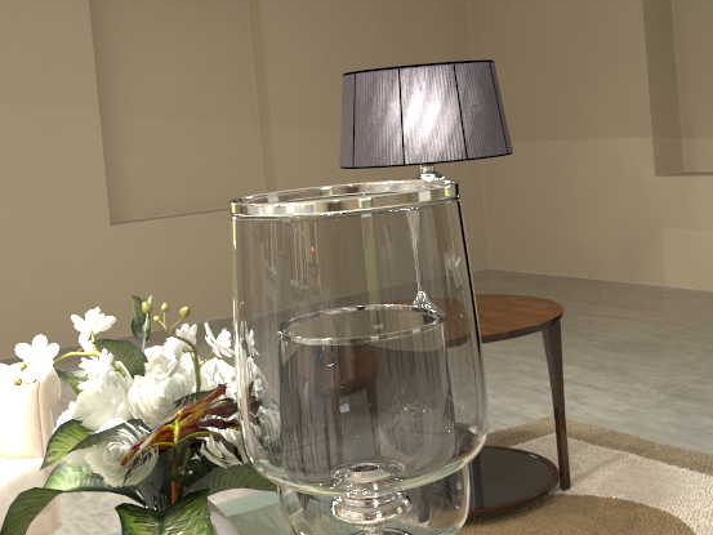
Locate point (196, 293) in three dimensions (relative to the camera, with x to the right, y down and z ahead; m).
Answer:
(-0.89, 0.14, 6.42)

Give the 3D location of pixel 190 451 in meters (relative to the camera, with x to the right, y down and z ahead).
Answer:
(-0.26, 0.29, 1.83)

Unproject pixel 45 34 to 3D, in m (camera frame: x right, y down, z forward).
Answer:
(-1.62, -1.21, 5.85)

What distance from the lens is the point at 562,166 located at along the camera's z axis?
6.84 m

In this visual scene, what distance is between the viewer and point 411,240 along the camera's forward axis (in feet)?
3.52

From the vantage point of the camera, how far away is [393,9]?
703 cm

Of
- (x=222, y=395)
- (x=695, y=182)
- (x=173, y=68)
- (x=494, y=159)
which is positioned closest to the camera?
(x=222, y=395)

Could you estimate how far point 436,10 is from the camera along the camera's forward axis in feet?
23.6

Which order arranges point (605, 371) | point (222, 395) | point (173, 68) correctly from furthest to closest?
point (173, 68), point (605, 371), point (222, 395)

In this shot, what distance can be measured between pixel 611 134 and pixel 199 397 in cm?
509

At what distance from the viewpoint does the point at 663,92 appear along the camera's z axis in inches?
246

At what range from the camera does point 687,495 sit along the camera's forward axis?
3048 millimetres

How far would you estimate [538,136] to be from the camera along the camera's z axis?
6.97 meters

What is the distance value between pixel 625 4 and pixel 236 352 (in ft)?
18.1

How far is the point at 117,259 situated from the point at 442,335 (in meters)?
5.24

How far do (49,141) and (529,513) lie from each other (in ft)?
12.4

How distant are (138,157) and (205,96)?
547 mm

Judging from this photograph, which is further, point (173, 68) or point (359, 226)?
point (173, 68)

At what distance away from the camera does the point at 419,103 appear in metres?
2.87

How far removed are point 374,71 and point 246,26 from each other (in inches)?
154

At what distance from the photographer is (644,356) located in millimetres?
4702

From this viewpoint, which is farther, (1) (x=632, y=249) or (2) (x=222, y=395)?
(1) (x=632, y=249)

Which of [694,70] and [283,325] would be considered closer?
[283,325]
